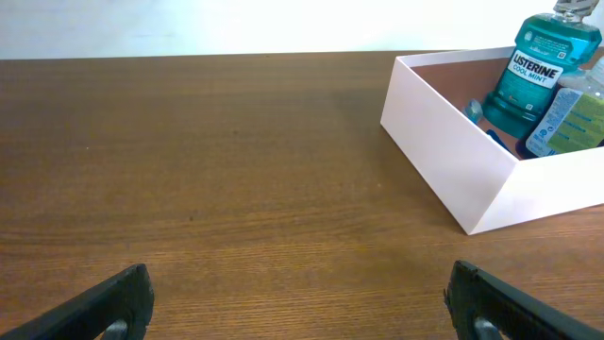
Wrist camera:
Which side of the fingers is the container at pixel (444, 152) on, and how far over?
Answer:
0.139 meters to the right
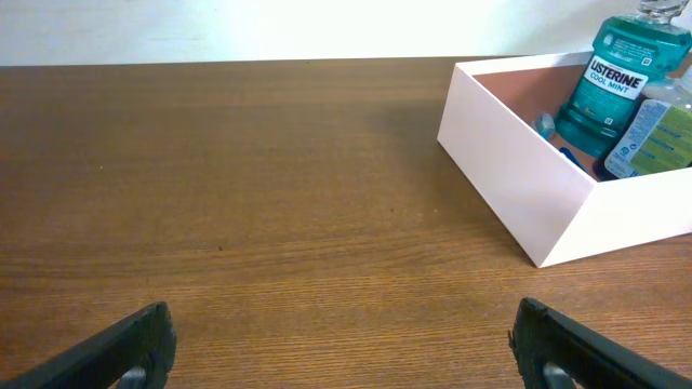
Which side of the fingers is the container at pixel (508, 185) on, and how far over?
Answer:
0.141 meters to the right
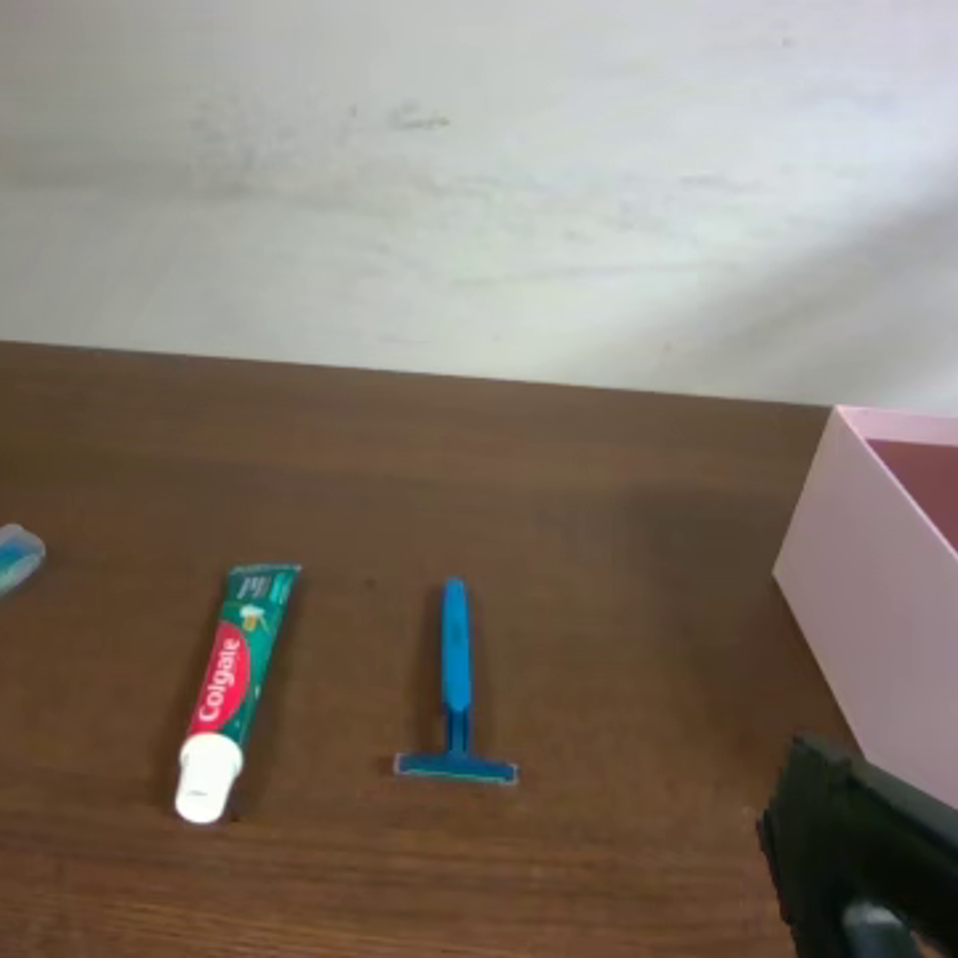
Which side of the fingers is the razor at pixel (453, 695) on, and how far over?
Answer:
0.035 meters to the right
